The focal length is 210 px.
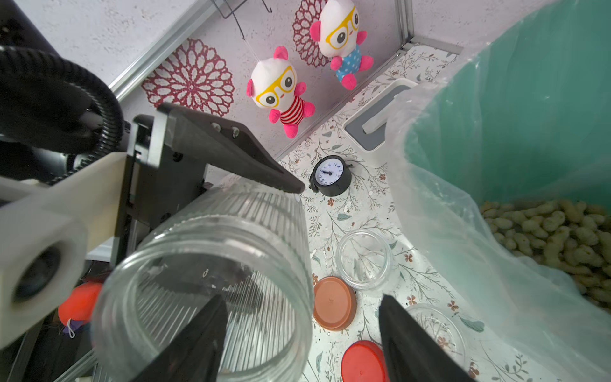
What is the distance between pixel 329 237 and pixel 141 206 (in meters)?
0.384

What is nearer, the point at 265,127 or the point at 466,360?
the point at 466,360

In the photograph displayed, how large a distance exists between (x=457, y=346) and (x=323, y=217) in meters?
0.296

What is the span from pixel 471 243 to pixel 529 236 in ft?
0.786

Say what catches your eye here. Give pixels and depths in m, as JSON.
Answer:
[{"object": "moldy peanuts", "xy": [545, 228], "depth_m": 0.262}]

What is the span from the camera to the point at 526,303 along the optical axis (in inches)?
4.49

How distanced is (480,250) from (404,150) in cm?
8.4

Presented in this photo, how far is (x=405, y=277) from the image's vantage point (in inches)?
14.25

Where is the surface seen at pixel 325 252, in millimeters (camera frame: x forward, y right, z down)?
(455, 48, 130)

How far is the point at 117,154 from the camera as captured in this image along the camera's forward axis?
120mm

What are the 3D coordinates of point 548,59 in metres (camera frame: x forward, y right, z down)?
(0.198, 0.228, -0.110)

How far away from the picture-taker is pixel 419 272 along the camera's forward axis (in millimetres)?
357

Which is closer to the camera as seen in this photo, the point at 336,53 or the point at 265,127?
the point at 336,53

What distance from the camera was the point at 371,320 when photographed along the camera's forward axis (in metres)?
0.358

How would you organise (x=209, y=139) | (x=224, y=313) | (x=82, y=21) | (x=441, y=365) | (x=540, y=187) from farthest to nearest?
1. (x=82, y=21)
2. (x=540, y=187)
3. (x=209, y=139)
4. (x=224, y=313)
5. (x=441, y=365)

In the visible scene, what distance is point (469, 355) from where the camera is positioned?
0.286 meters

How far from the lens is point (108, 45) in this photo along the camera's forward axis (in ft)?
1.432

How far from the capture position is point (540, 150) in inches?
9.98
